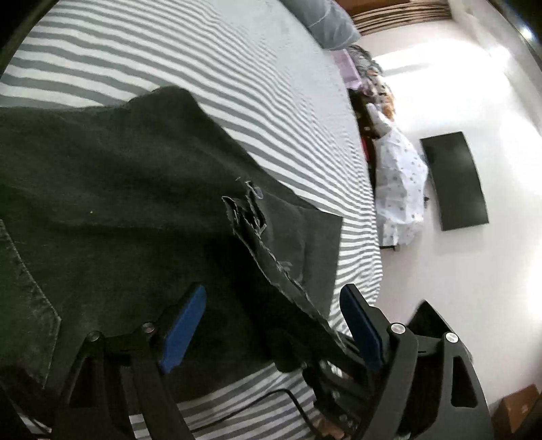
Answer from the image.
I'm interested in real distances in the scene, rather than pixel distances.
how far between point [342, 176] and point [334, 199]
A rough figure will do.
102 millimetres
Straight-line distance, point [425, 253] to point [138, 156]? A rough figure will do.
2252 millimetres
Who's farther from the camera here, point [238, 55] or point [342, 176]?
point [342, 176]
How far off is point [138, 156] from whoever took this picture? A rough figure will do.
119 millimetres
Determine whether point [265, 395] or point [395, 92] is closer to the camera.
point [265, 395]
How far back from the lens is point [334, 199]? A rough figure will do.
402 millimetres
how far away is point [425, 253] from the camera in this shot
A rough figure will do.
1660 millimetres
